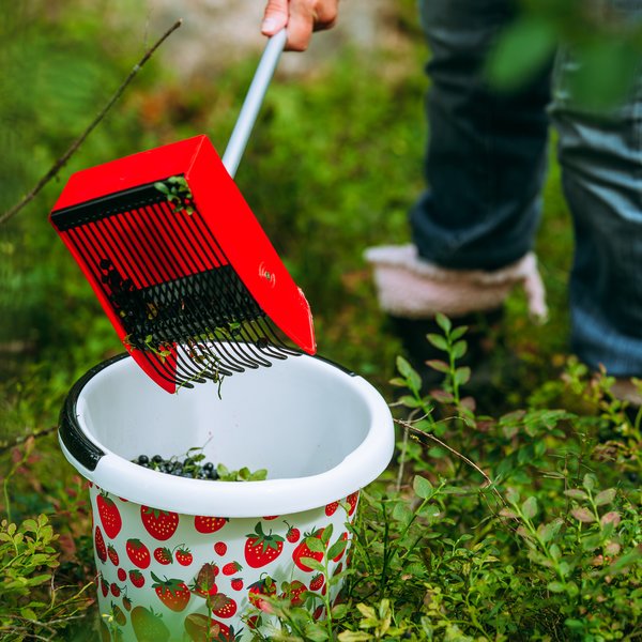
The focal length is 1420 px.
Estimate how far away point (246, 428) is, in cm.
140.2
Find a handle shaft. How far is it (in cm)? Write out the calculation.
Location: (253, 102)
Edge pixels: (228, 172), (281, 29)
Size in pixels = √((281 − 228)² + (172 − 29)²) = 153 px
Actual size ≈ 14.4 cm
Distance from the camera = focal length × actual size / size in pixels = 1420 × 14.4 / 153 = 133.6 cm
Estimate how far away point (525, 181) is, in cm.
176.4
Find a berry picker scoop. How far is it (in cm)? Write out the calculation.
Location: (184, 255)
Edge pixels: (149, 152), (226, 373)
Size in pixels = √((226 − 149)² + (373 − 152)²) = 234 px
Actual size ≈ 20.2 cm
Distance from the camera = focal length × actual size / size in pixels = 1420 × 20.2 / 234 = 122.6 cm
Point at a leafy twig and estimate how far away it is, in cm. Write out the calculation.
Location: (456, 455)
Edge pixels: (395, 419), (506, 504)
Size in pixels = √((506 − 395)² + (504 − 419)²) = 140 px
Actual size ≈ 12.3 cm
Distance from the camera = focal length × actual size / size in pixels = 1420 × 12.3 / 140 = 124.8 cm
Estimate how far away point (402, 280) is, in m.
1.823
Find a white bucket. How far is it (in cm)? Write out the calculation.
Location: (217, 516)
Edge pixels: (95, 551), (384, 403)
Size in pixels = √((384 − 95)² + (551 − 403)²) = 325 px
Actual size ≈ 27.6 cm
Distance from the camera = focal length × actual size / size in pixels = 1420 × 27.6 / 325 = 120.6 cm
